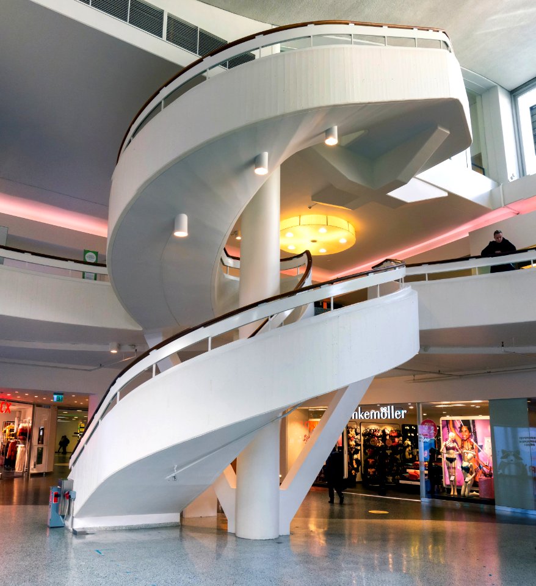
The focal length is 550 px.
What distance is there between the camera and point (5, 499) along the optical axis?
13.3 meters

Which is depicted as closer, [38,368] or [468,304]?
[468,304]

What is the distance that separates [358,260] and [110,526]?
12807 mm

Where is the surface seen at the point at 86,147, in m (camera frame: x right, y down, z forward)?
(-4.16, -3.35, 12.60)

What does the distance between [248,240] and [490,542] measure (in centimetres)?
646

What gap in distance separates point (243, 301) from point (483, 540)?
5726mm

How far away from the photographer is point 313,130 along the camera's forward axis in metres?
7.66

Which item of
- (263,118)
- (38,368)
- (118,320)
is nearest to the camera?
(263,118)

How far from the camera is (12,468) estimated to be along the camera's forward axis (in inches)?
981

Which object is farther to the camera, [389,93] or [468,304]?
[468,304]

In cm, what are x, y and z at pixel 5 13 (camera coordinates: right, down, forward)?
(-425, -452, 888)

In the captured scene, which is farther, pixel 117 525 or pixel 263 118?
pixel 117 525

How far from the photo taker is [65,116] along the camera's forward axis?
37.6 ft

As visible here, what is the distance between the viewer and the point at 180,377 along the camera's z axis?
25.3ft

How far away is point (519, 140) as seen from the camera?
54.1ft

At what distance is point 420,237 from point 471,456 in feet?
22.0

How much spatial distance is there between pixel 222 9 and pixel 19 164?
6197mm

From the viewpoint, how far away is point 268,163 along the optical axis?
773 cm

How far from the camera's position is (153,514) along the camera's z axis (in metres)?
9.93

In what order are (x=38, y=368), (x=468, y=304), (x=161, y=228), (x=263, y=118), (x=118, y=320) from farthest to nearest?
(x=38, y=368), (x=118, y=320), (x=468, y=304), (x=161, y=228), (x=263, y=118)

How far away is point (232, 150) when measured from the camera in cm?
723

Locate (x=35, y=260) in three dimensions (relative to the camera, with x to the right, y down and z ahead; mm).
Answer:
(-5232, -736, 12344)

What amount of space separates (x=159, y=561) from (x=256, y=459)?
87.5 inches
